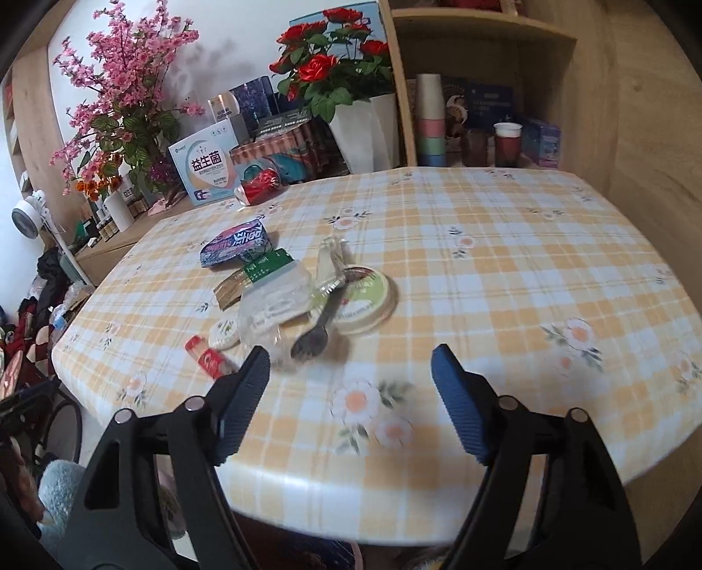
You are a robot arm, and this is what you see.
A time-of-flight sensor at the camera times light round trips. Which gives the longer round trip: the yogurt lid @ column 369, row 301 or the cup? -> the cup
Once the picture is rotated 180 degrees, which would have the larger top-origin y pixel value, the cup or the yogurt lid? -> the cup
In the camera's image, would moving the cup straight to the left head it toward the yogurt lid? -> yes
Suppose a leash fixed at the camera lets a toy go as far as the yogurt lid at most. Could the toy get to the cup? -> no
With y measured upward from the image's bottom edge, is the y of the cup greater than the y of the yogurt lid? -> yes
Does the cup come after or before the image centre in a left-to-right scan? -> after
